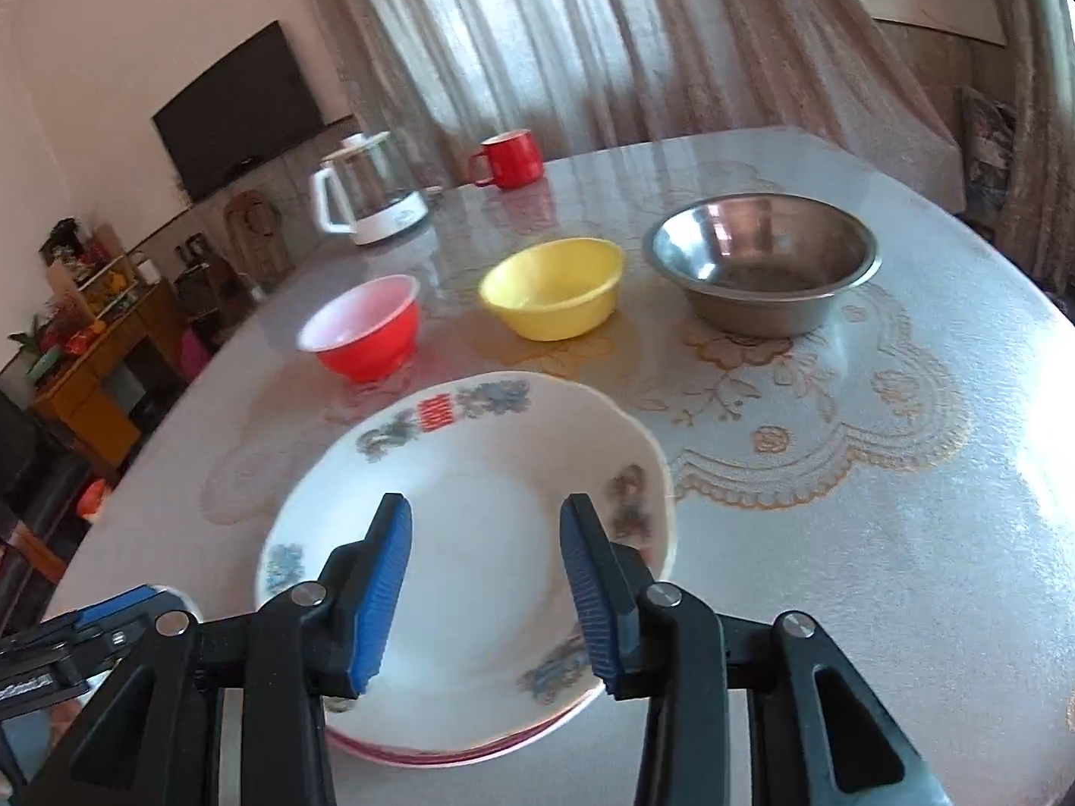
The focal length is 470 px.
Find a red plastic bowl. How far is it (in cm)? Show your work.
Location: (374, 335)
Endpoints: (319, 360), (417, 305)
Apparent span = sqrt((417 - 319)^2 + (360 - 305)^2) = 112 px
Real span: about 9.0 cm
Distance from the camera = focal length * real span / apparent span = 470 * 9.0 / 112 = 37.8 cm
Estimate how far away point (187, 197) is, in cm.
210.8
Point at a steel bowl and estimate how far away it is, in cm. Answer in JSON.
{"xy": [762, 263], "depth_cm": 30.7}
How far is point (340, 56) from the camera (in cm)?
152.9
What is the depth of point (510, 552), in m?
0.213
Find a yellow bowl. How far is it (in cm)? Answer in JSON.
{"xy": [547, 308], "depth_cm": 30.9}
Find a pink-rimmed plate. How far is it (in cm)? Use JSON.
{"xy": [484, 667], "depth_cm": 16.8}
